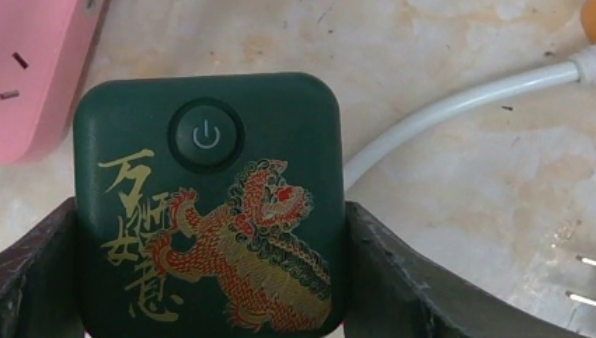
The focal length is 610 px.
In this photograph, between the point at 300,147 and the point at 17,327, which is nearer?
the point at 17,327

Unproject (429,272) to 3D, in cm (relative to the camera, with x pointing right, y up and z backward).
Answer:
(2.1, -1.7, -10.3)

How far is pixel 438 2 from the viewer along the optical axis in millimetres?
236

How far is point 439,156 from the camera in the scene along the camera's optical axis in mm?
237

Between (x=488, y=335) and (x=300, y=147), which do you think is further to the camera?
(x=300, y=147)

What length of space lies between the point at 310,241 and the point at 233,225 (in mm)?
16

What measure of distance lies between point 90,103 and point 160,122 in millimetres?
15

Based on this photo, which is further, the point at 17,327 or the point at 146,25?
the point at 146,25

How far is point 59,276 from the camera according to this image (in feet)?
0.34

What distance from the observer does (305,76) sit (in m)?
0.13

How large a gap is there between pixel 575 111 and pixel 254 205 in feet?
0.51

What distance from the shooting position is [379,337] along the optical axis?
0.347 ft

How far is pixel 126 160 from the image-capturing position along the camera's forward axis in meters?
0.12

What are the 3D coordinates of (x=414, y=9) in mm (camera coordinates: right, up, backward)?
(45, 62, -237)

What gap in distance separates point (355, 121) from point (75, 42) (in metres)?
0.12

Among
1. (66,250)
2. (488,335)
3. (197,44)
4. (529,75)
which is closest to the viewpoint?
(488,335)

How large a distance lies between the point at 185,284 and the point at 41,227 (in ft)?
0.10

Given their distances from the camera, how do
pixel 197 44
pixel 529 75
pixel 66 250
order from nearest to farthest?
pixel 66 250 < pixel 529 75 < pixel 197 44

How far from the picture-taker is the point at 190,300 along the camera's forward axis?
0.400ft

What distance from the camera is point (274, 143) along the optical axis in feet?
0.41

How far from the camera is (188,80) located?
12.4 cm

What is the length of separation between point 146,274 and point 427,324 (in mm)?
60

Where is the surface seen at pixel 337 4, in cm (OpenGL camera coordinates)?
(1.5, 6.6, -24.1)
